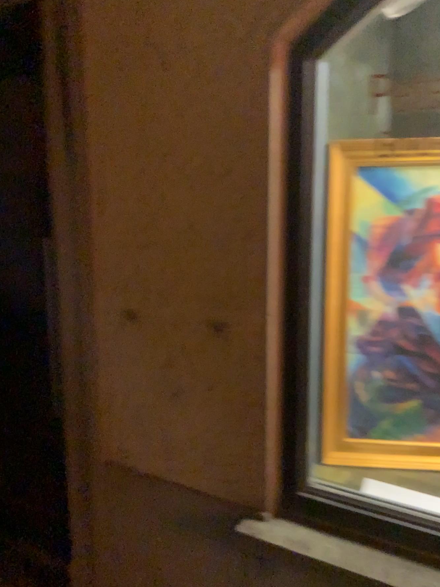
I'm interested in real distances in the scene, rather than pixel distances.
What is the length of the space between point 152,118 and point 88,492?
1125 millimetres

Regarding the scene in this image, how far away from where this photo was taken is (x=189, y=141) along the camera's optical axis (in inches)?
50.6

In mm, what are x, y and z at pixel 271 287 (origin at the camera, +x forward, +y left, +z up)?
(1234, -119, 15)

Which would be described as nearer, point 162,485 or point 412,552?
point 412,552

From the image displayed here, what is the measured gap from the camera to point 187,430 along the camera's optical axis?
143cm

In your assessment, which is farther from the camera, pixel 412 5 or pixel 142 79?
pixel 412 5

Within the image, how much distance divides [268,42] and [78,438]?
1219 millimetres

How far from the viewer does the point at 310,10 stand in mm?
1096

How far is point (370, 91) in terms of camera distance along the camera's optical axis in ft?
4.36

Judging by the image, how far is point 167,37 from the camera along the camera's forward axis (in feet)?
4.15

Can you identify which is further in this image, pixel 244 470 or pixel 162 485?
pixel 162 485

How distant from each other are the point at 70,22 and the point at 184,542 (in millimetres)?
1441

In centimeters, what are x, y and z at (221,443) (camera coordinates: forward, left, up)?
(138, 0, -38)

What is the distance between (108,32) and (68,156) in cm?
34

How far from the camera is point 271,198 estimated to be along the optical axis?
3.93ft

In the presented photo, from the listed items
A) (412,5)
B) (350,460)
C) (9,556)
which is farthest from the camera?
(9,556)

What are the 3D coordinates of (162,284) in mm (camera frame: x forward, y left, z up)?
(1394, 150, 23)

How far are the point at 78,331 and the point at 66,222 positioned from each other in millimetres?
321

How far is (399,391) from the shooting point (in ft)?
5.00

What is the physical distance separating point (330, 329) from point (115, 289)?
62 centimetres

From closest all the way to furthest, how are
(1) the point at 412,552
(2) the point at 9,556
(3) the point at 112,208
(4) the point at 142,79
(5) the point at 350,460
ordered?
(1) the point at 412,552
(4) the point at 142,79
(3) the point at 112,208
(5) the point at 350,460
(2) the point at 9,556

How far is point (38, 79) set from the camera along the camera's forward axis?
177 cm

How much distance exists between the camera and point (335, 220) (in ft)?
4.85
